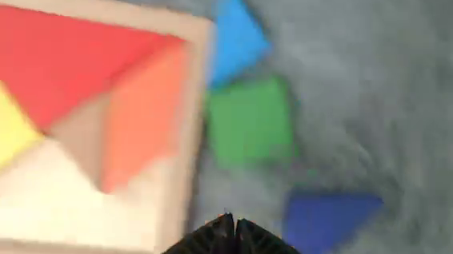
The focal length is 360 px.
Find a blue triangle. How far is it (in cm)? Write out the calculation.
Pixel: (321, 221)
Endpoints: (303, 193), (352, 237)
Span in the image = √((352 − 303)² + (237 − 193)²) = 66 px
Actual span ≈ 3.3 cm
Depth = focal length × actual span ÷ span in the image = 360 × 3.3 ÷ 66 = 18.0 cm
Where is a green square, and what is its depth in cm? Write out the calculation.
Pixel: (250, 121)
Endpoints: (208, 128), (289, 116)
Span in the image = √((289 − 208)² + (128 − 116)²) = 82 px
Actual span ≈ 3.7 cm
Depth = focal length × actual span ÷ span in the image = 360 × 3.7 ÷ 82 = 16.2 cm
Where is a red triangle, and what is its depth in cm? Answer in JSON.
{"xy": [59, 61], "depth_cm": 15.2}
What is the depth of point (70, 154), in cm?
15.8
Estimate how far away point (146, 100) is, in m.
0.157
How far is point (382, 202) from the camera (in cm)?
17.8
